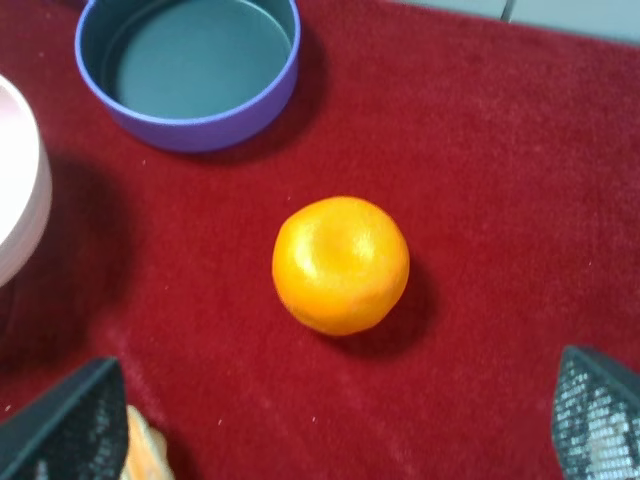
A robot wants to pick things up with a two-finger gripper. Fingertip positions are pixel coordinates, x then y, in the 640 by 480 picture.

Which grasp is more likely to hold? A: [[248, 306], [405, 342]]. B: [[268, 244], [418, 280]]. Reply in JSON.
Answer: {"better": "B", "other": "slips"}

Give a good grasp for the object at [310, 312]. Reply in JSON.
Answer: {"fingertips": [[259, 264], [422, 281]]}

